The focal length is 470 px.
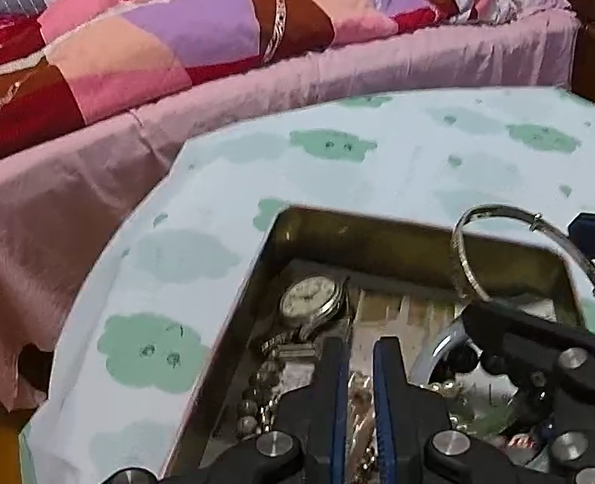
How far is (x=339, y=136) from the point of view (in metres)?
0.362

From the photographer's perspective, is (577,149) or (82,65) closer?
(577,149)

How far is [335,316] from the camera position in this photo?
0.723 feet

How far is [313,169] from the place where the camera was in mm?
329

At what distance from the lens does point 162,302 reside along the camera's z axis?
0.238 m

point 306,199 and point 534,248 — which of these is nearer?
point 534,248

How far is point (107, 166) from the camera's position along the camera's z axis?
0.707m

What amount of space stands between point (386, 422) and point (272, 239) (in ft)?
0.472

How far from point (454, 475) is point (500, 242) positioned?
0.165 metres

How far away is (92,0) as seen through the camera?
2.837 ft

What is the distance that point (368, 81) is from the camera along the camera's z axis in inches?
37.10

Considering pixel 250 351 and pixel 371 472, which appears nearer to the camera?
pixel 371 472

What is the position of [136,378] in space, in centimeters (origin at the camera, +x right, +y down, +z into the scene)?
(-7.6, 6.2, 20.1)

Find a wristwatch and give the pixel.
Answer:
(313,300)

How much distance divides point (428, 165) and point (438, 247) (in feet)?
0.421

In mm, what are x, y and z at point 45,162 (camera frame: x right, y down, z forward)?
(-401, -121, 653)

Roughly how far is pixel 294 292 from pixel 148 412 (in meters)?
0.093

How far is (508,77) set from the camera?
1194 mm
